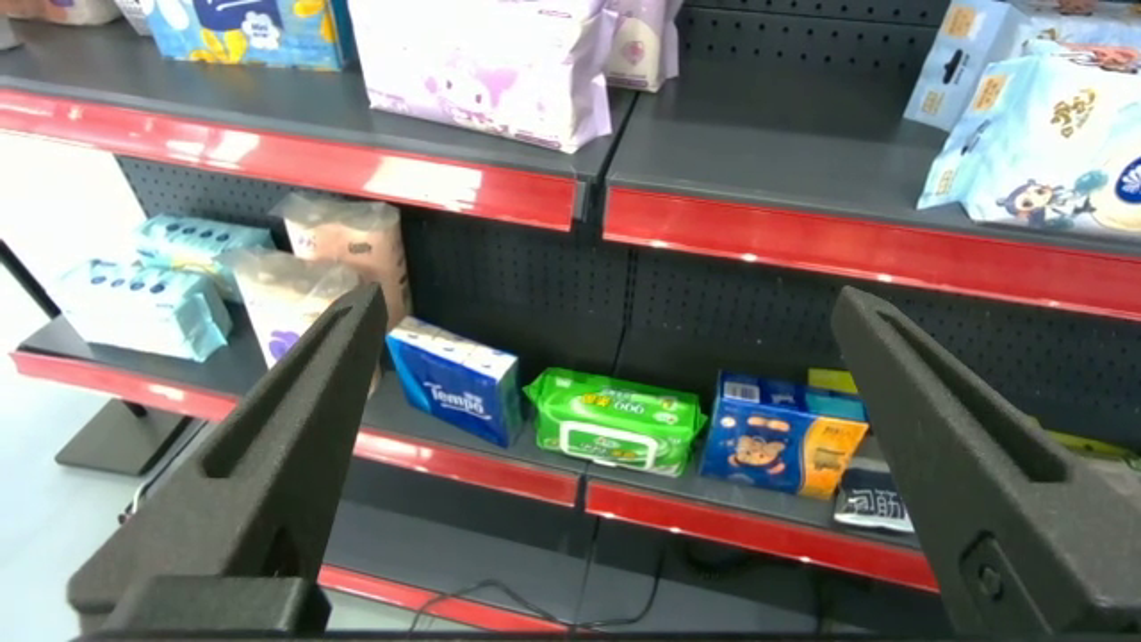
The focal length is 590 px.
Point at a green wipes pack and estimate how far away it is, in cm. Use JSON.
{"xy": [615, 421], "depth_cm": 63.9}
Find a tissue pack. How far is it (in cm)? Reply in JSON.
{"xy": [139, 309], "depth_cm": 73.9}
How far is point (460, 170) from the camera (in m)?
0.447
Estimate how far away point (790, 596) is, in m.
0.917
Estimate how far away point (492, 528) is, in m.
0.962
